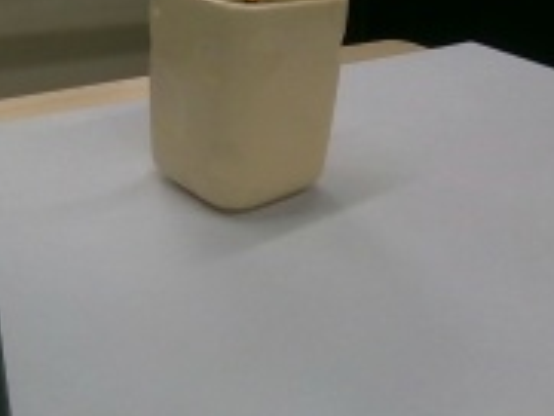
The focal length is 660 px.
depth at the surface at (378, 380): 0.256 metres
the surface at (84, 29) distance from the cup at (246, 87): 1.411 metres
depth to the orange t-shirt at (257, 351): Not found
